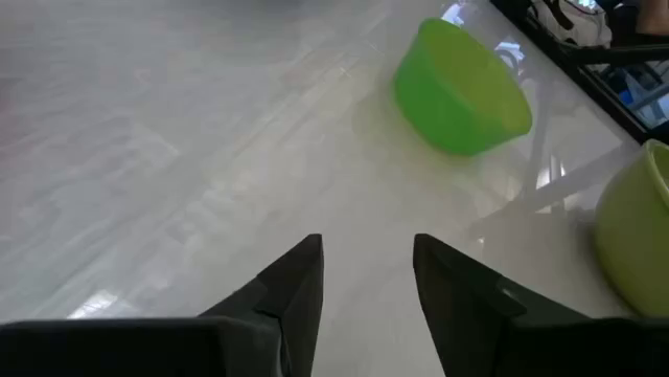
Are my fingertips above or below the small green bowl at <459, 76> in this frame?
below
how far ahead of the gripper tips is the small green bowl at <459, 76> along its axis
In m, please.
0.253 m
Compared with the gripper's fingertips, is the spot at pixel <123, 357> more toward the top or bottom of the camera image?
bottom
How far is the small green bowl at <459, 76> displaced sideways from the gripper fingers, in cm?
right by 10.8 cm
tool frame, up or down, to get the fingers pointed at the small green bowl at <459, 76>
up
